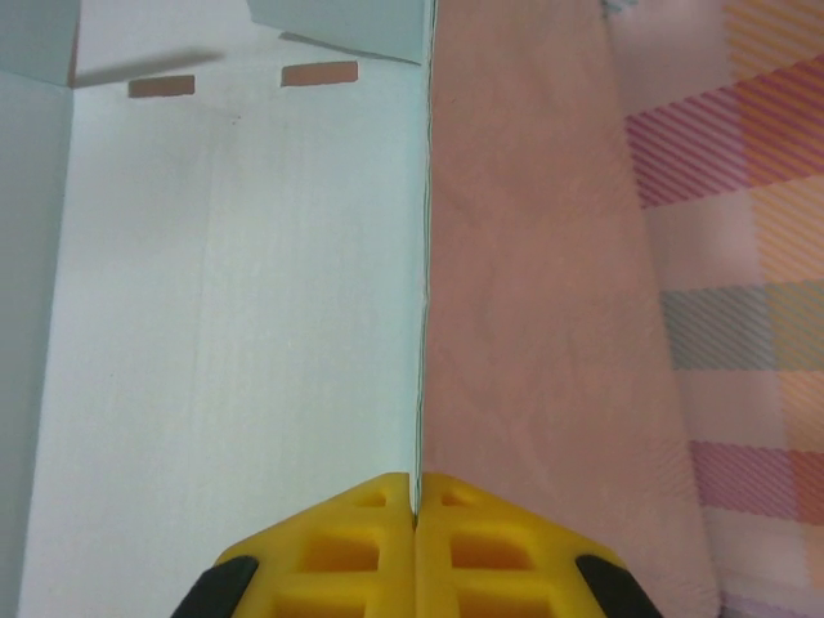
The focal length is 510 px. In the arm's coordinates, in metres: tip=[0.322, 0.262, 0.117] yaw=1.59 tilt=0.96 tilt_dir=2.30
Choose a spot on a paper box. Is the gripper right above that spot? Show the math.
Paper box: pixel (233, 323)
Going straight down, the gripper lands at: (166, 441)
Offset right in the picture ≈ 0.020 m
Offset up in the picture ≈ 0.041 m
Picture right, in the arm's axes = (cos(yaw), sin(yaw)) = (cos(1.59), sin(1.59)) = (-0.019, 1.000)
Picture up, in the arm's axes = (-sin(yaw), cos(yaw)) = (-1.000, -0.019)
Move = offset right · picture right + offset up · picture up = 0.020 · (-0.019, 1.000) + 0.041 · (-1.000, -0.019) = (-0.041, 0.019) m
Target = tip + move = (0.322, 0.262) + (-0.041, 0.019) = (0.281, 0.281) m
Distance to move = √((-0.041)² + 0.019²) = 0.045 m
Lined up (within 0.02 m)? 0.045 ≥ 0.02, so no
